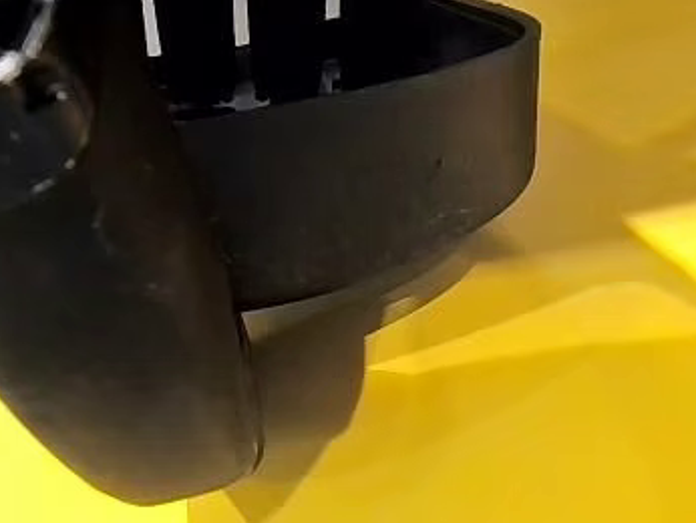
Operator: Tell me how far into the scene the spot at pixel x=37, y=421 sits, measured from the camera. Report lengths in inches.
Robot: The depth is 2.7 in.
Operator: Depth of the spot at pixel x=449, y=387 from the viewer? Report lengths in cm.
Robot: 12.1 cm from the camera.
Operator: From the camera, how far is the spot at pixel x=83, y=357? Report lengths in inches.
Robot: It's roughly 2.4 in from the lens.
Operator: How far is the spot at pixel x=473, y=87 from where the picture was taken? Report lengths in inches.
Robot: Maybe 3.3 in.
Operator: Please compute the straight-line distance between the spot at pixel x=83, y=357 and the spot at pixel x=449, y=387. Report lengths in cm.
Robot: Close to 7.6 cm.
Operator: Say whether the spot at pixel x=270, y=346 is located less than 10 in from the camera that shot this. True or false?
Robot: True.
